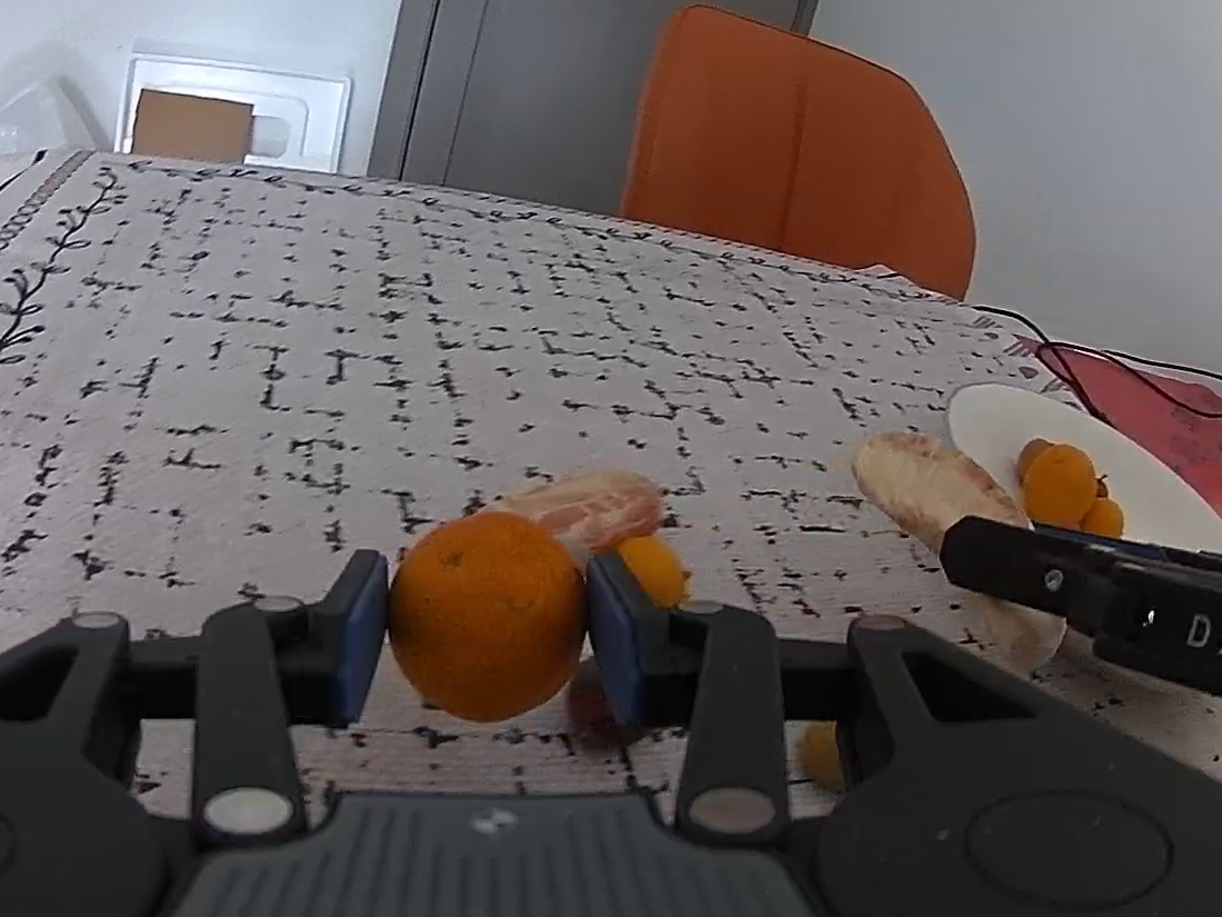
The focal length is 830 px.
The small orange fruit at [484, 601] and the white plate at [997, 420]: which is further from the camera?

I'd go with the white plate.

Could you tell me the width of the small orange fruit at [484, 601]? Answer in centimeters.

3.3 cm

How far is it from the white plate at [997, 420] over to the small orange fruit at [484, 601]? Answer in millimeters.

It comes to 327 mm.

